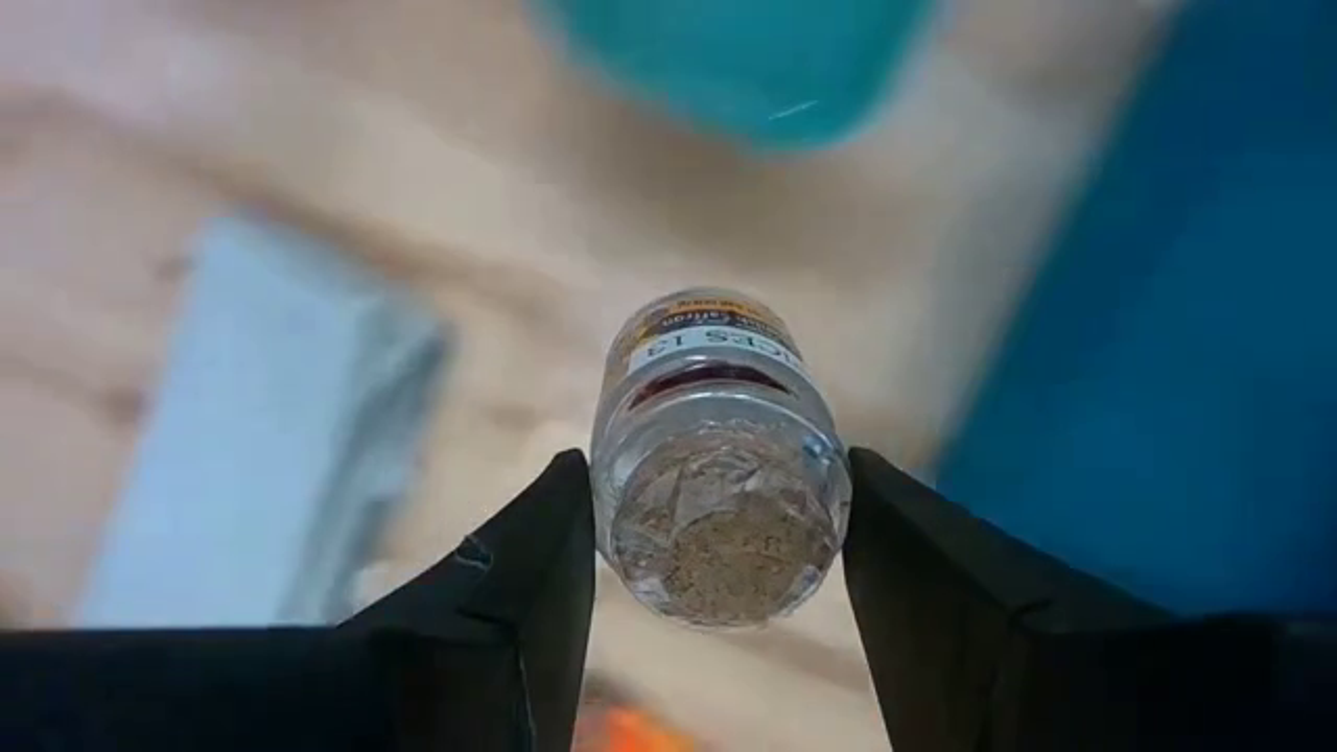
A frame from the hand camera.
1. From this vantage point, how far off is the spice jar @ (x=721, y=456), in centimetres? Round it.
9 centimetres
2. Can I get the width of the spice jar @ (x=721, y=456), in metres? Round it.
0.04 metres
